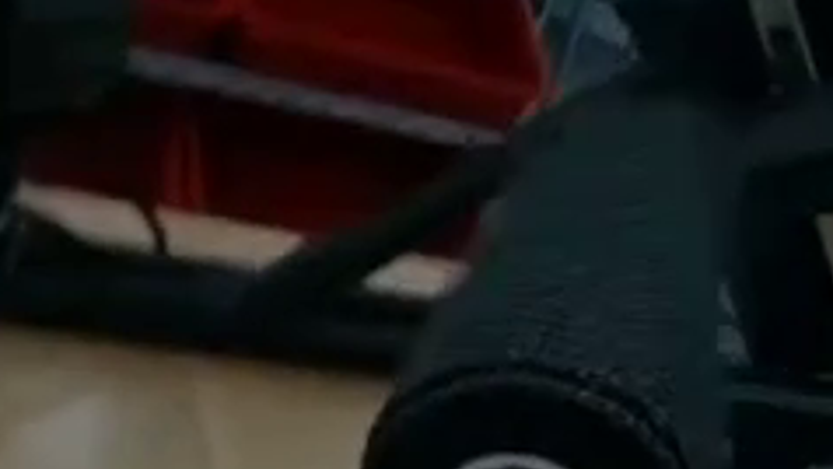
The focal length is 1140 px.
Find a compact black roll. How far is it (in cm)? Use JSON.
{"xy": [551, 411], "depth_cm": 10.0}
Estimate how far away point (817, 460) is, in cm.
73.4
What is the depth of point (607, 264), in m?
0.121
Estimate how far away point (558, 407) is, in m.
0.100
